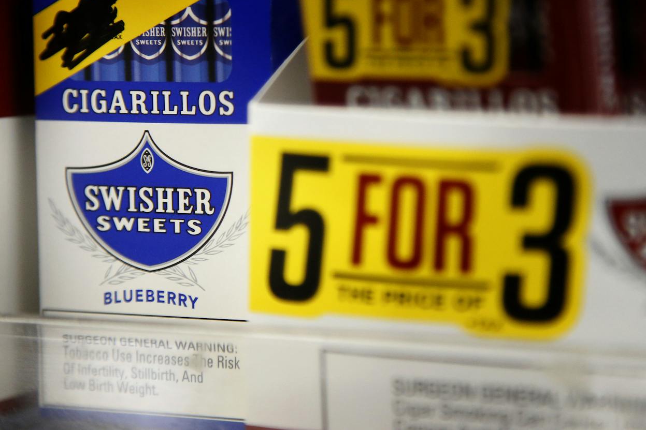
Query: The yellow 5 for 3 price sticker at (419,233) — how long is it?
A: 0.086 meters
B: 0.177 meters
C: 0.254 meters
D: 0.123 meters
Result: A
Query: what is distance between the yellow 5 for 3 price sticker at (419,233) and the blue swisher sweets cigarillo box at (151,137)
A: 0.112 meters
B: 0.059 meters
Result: A
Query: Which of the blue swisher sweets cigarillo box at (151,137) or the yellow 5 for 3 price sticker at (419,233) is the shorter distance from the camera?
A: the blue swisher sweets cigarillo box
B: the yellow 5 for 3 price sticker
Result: B
